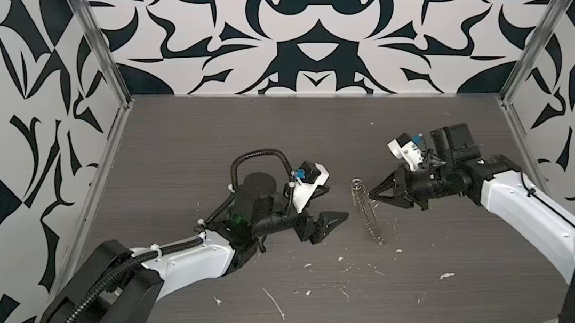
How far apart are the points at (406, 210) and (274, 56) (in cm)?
60.2
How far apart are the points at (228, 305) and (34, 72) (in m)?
0.645
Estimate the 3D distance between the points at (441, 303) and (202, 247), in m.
0.548
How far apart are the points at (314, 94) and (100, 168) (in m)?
0.654
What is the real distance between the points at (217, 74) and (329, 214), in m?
0.646
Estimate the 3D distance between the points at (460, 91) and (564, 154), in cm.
35.4
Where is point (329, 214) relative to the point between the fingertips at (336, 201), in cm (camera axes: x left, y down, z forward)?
1.9, 1.2, -6.7
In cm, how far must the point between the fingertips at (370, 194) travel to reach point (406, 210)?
7.7
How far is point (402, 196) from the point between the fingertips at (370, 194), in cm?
10.3
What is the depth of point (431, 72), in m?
1.216
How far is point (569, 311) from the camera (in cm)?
47.1
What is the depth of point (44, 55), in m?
0.902
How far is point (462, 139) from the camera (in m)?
0.689
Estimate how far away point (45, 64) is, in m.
0.901
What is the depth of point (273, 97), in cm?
125.5
